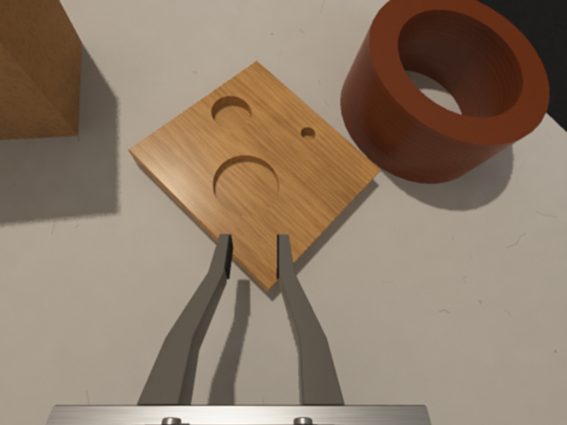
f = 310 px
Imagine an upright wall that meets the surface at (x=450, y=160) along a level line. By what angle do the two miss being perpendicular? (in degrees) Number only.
90
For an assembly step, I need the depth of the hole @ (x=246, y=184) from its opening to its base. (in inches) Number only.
0.2
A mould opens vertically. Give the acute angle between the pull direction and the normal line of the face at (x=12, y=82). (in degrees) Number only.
90
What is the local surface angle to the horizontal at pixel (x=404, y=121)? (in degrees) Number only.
90
